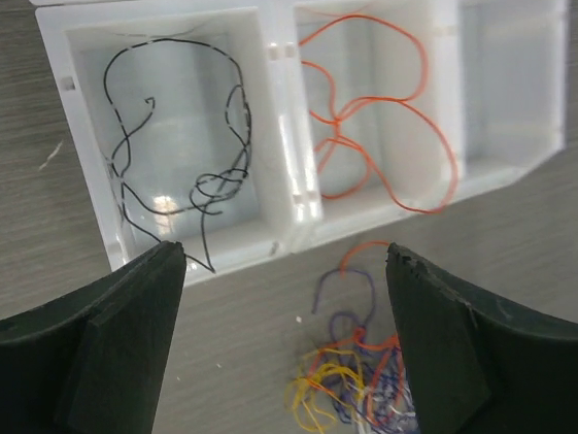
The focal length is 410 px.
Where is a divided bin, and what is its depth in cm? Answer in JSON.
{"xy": [181, 82], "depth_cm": 28.9}
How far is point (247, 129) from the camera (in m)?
0.298
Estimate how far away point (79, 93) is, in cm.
20.2
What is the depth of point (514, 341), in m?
0.066
